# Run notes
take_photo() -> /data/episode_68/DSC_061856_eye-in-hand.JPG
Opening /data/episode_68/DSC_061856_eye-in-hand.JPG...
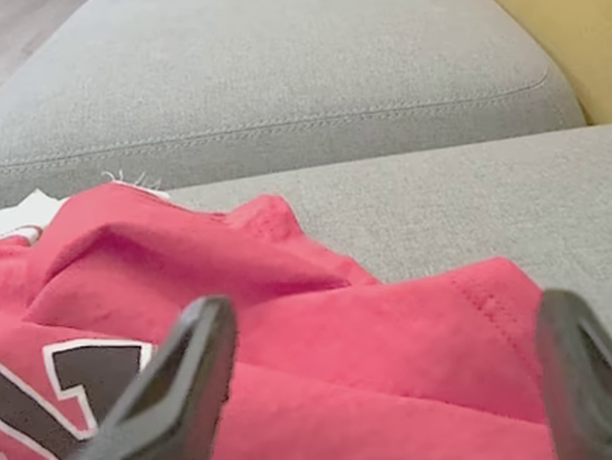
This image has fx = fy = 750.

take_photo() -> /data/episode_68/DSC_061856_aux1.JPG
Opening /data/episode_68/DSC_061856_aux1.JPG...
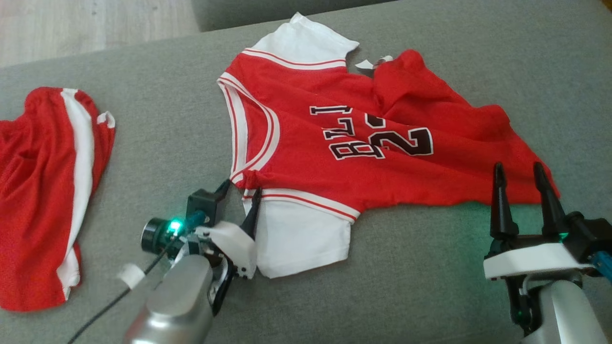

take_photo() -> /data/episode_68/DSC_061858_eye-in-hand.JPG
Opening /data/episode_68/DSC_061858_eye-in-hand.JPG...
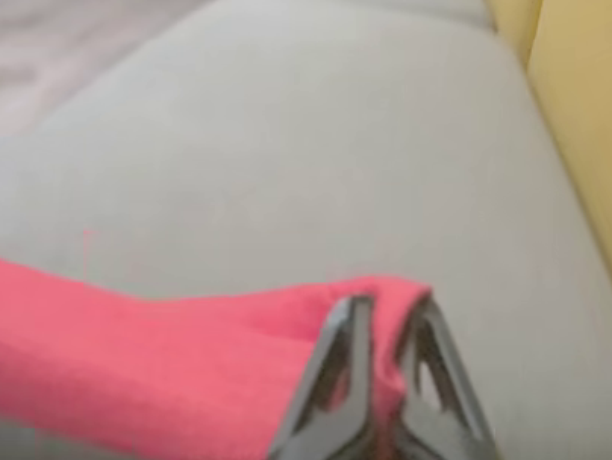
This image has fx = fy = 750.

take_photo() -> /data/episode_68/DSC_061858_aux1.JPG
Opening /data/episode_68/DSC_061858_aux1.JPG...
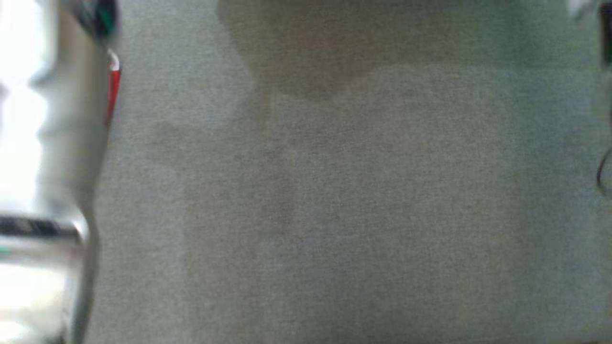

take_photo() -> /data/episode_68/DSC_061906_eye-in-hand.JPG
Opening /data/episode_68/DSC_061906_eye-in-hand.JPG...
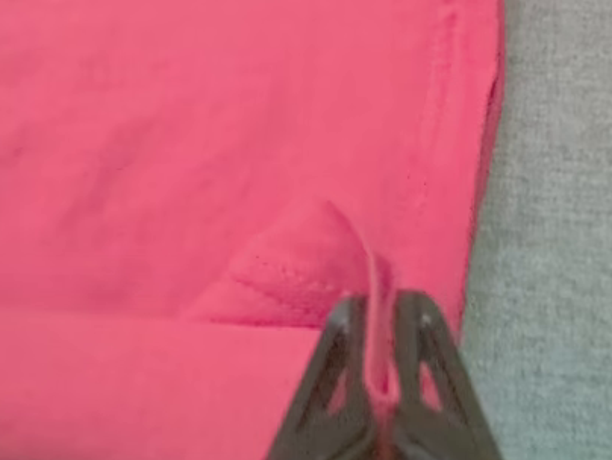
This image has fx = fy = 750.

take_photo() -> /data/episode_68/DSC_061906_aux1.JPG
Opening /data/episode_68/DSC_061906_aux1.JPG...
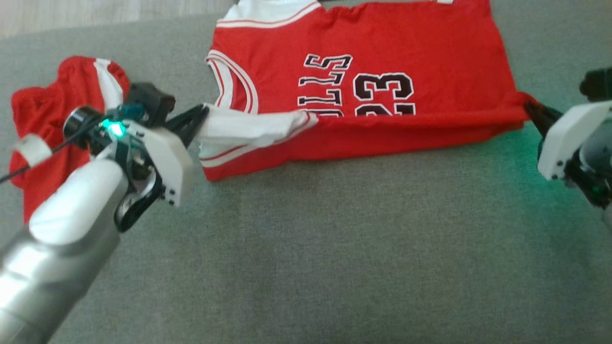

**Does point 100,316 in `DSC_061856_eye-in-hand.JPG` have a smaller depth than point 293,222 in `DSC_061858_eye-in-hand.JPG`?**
Yes.

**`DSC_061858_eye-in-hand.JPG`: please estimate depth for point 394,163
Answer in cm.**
66.7

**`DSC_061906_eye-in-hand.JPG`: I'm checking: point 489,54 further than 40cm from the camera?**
No.

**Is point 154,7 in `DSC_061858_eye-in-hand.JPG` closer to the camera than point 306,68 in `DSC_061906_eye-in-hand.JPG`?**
No.

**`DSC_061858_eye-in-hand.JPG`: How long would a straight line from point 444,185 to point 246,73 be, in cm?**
30.8

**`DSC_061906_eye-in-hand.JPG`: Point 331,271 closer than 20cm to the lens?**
Yes.

